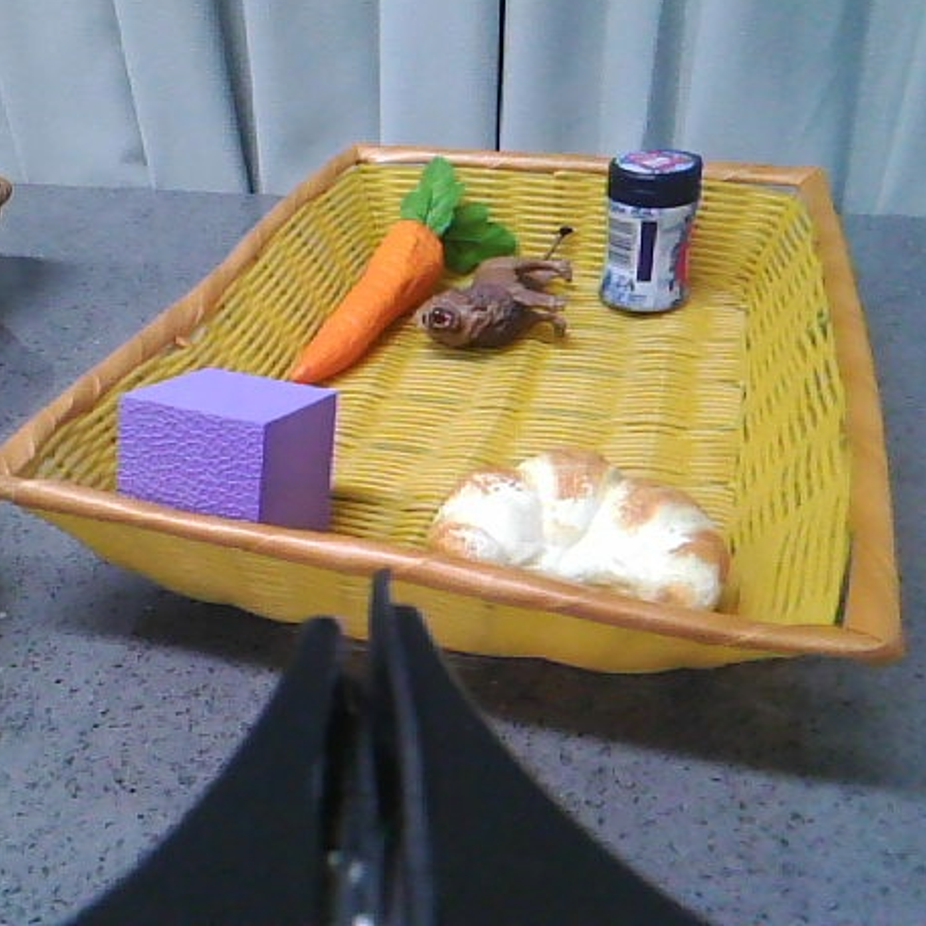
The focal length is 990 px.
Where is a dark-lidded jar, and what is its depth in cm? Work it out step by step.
Location: (656, 187)
Edge pixels: (645, 312), (657, 151)
Size in pixels = √((657 − 645)² + (312 − 151)²) = 161 px
Physical size ≈ 8.6 cm
Depth = focal length × physical size / size in pixels = 990 × 8.6 / 161 = 52.9 cm
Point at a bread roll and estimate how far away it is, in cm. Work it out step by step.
Location: (561, 516)
Edge pixels: (457, 487), (726, 551)
Size in pixels = √((726 − 457)² + (551 − 487)²) = 277 px
Physical size ≈ 9.0 cm
Depth = focal length × physical size / size in pixels = 990 × 9.0 / 277 = 32.2 cm
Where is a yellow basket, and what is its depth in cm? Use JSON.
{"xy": [736, 399], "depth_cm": 47.6}
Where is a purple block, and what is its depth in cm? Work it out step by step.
Location: (215, 441)
Edge pixels: (120, 426), (329, 460)
Size in pixels = √((329 − 120)² + (460 − 426)²) = 212 px
Physical size ≈ 7.8 cm
Depth = focal length × physical size / size in pixels = 990 × 7.8 / 212 = 36.4 cm
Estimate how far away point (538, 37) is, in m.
0.664
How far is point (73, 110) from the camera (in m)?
0.782
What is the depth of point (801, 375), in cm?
41.3
